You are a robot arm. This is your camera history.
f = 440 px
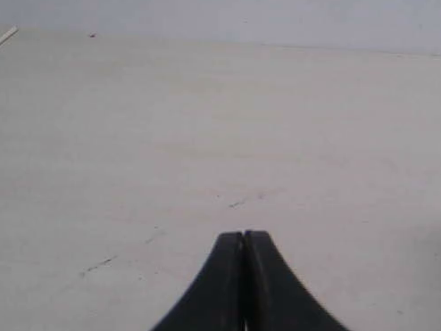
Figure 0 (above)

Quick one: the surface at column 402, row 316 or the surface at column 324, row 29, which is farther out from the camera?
surface at column 324, row 29
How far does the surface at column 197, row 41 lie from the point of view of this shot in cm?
66.2
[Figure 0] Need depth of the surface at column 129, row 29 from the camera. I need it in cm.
66.2
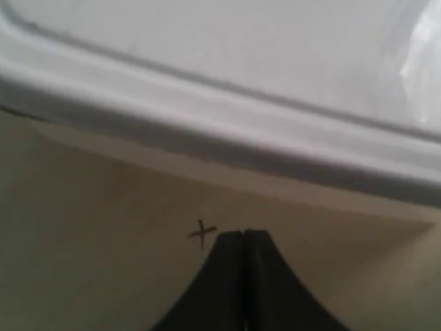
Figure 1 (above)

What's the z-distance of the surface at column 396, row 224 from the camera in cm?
16.9
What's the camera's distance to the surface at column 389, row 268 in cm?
16.4
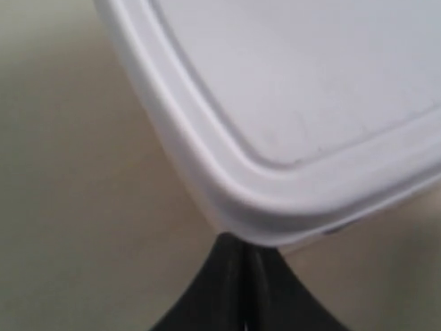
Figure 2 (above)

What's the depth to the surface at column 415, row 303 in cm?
15.8
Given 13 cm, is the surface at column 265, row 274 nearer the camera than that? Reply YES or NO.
YES
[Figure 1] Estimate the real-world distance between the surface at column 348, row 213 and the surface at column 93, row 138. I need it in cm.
9.7
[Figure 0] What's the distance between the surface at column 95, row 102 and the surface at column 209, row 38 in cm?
22.8
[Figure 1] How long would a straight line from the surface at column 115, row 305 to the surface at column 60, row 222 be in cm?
3.2
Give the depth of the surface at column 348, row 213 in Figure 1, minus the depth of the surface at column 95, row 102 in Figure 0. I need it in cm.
-34.6
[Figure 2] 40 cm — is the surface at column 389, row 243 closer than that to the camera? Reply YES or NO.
YES
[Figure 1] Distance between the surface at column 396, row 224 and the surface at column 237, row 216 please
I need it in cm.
6.3
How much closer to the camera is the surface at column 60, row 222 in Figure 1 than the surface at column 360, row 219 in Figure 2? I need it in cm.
2.4
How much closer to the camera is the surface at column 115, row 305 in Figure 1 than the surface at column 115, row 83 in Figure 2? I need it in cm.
5.2
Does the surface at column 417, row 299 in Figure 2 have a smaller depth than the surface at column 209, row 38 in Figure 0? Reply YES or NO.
YES
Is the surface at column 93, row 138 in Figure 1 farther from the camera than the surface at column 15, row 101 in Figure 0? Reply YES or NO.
NO
